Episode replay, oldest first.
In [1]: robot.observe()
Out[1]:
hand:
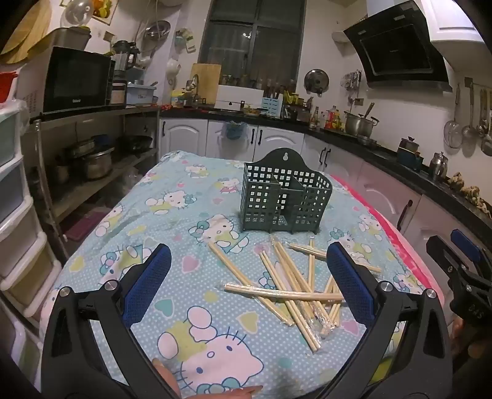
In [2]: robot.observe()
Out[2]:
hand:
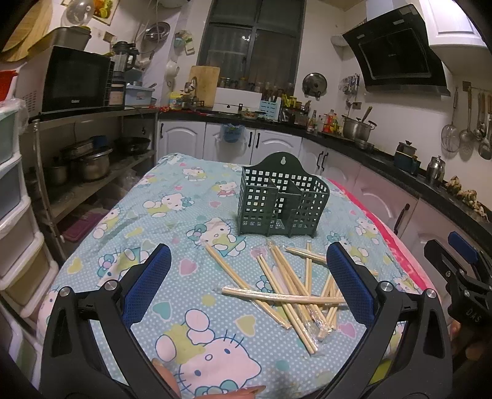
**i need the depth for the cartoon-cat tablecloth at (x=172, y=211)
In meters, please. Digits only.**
0.405

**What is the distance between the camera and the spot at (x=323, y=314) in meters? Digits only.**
0.214

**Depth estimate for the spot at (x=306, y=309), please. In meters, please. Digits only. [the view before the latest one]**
0.211

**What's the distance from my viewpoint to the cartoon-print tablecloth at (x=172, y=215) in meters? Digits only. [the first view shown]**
0.384

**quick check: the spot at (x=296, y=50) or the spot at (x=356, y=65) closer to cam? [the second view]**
spot at (x=356, y=65)

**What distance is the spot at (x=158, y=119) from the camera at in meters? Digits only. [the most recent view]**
1.372

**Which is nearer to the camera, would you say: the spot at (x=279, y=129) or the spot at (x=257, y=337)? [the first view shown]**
spot at (x=257, y=337)

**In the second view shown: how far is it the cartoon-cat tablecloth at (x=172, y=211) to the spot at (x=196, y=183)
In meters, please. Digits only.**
0.177

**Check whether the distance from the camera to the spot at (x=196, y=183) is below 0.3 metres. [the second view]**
No

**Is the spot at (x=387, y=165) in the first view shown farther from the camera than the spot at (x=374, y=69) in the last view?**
No

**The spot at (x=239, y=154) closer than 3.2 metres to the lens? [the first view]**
Yes

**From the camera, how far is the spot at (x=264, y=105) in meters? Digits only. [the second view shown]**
1.886

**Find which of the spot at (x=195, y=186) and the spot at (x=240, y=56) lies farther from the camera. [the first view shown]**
spot at (x=240, y=56)

